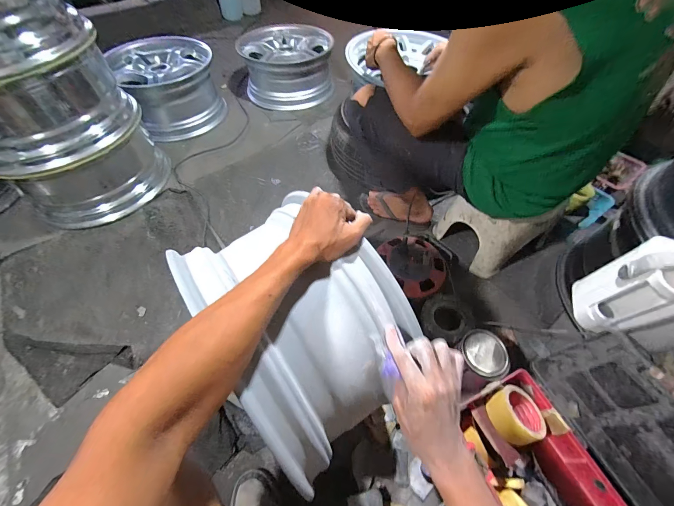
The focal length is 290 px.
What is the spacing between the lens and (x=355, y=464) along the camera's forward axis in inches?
24.08

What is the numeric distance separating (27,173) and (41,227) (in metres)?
0.260

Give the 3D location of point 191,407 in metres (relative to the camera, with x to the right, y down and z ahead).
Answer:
(-0.117, 0.124, 0.234)

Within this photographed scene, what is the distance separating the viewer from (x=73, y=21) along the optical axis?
2.498 ft

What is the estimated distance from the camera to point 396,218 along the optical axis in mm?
994

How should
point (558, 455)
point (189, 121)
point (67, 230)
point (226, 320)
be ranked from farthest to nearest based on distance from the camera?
point (189, 121)
point (67, 230)
point (558, 455)
point (226, 320)

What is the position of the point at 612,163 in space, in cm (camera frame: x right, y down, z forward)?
(95.9, -31.1, 102.0)

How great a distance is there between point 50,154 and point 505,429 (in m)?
1.380

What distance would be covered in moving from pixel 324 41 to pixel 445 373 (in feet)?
5.041

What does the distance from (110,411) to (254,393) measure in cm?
14.5

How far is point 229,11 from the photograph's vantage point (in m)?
1.977

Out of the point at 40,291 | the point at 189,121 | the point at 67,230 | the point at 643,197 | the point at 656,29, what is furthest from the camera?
the point at 189,121

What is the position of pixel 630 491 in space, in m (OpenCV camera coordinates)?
(0.486, 0.395, 0.485)

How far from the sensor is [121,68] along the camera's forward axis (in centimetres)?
122.3

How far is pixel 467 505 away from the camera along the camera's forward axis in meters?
0.299

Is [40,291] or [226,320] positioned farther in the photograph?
[40,291]

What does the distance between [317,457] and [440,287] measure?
531 mm

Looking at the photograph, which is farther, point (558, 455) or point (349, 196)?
point (349, 196)

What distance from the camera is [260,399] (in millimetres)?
330

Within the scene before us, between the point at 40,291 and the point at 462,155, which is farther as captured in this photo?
the point at 40,291

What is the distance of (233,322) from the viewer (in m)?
0.277

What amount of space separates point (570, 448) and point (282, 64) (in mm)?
1560

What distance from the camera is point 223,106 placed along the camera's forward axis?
136.8 cm
